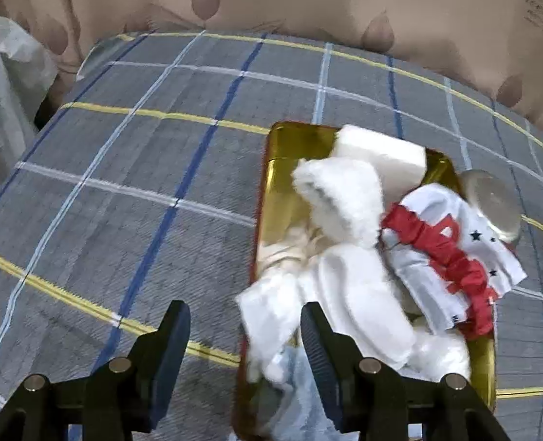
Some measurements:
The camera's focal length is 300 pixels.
- If you stretched a string from the spot at column 179, row 227 straight to the spot at column 427, row 336, how long would it be?
- Approximately 206 mm.
- How much distance separates the camera from the spot at column 427, row 336?
- Approximately 176 mm.
- Answer this for the image: the spot at column 171, row 431 closer to the camera than the spot at column 179, row 227? (Y/N)
- Y.
- From the spot at column 171, row 431, how far is the spot at column 28, row 247?
- Approximately 200 mm.
- Estimate the real-world distance between the spot at column 234, row 315 and the spot at column 451, row 301.
- Approximately 152 mm.
- What's the distance to the spot at column 28, row 247 from the camera position?
- Approximately 202 mm.
- Report the depth value at the spot at column 451, row 301.
- Approximately 173 mm.
- Camera-to-spot at column 125, row 316 range?
- Approximately 188 mm.
